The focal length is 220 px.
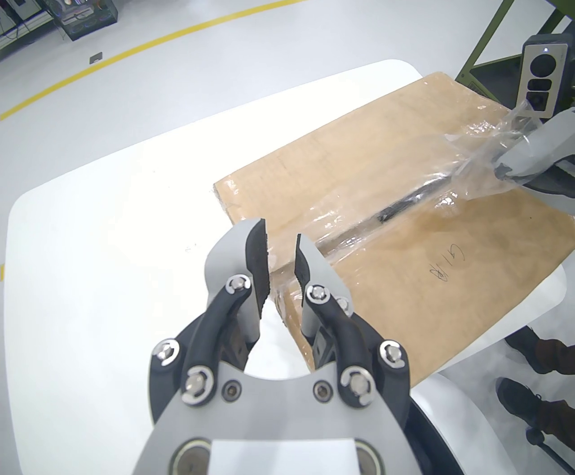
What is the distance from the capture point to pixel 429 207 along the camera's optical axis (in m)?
0.193

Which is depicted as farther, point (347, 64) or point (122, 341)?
point (347, 64)

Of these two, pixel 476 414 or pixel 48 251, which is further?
pixel 476 414

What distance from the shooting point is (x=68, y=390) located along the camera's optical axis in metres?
0.320

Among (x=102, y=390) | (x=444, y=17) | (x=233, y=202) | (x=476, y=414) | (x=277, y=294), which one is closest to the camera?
(x=277, y=294)

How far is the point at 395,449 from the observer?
48 millimetres

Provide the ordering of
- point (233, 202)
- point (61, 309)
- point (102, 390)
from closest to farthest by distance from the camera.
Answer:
point (233, 202)
point (102, 390)
point (61, 309)

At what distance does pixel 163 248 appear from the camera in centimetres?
38.1

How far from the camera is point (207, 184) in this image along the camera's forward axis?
414 mm

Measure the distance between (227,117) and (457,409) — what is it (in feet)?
2.962

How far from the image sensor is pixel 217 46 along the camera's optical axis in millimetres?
1480

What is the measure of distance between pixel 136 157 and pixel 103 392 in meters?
0.440

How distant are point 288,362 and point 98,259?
38.6 cm

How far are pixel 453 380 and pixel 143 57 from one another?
2659 millimetres

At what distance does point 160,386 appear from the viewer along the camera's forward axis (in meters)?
0.064

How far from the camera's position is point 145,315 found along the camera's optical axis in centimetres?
34.9

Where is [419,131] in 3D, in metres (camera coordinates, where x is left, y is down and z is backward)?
(-0.147, -0.113, -0.218)

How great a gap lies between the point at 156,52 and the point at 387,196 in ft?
7.039

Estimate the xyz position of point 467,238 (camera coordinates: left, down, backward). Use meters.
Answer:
(-0.168, -0.001, -0.185)

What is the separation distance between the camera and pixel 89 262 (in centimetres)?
38.5

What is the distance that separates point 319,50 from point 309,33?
8.49 inches

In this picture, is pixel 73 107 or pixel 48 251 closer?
pixel 48 251

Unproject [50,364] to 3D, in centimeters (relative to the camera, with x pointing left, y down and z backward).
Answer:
(39.7, 21.6, -33.3)
